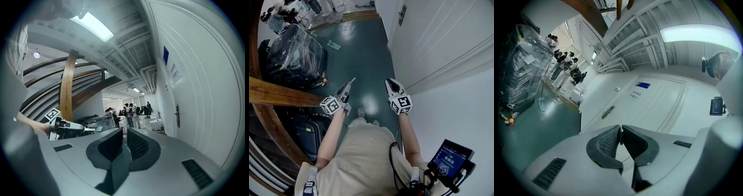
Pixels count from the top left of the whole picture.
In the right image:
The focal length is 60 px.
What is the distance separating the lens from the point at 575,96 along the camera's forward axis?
2.539m

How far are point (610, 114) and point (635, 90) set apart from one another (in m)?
0.621

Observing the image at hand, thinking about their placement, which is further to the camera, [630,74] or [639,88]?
[630,74]

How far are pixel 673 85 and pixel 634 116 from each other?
2.412ft

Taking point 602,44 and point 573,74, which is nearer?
point 602,44

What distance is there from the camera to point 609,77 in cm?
261.5

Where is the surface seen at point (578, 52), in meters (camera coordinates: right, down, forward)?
(-3.841, -4.119, 3.786)

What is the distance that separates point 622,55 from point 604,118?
6.971 ft

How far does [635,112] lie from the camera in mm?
759

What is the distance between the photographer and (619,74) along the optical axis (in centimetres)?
211.3

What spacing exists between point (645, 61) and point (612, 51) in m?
1.093

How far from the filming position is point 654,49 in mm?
789

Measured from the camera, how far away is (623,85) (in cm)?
139.3

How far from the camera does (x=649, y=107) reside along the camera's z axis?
0.689 meters

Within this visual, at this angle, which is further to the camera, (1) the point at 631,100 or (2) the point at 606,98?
(2) the point at 606,98

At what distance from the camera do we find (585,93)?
11.753 feet

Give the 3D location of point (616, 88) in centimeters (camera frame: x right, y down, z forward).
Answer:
(-10.9, -22.6, 150.2)
